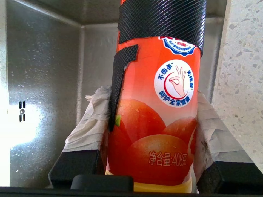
Prompt: From where the camera stands, is the spot at x=122, y=137 or the spot at x=105, y=27 closer?
Response: spot at x=122, y=137

Prompt: From where the camera stands, is the spot at x=224, y=136 or the spot at x=6, y=34 closer?
Response: spot at x=224, y=136

Prompt: Checking: how far is the orange dish-soap bottle near x=158, y=131 from my camera right now? (Unit: mm)
Response: 96

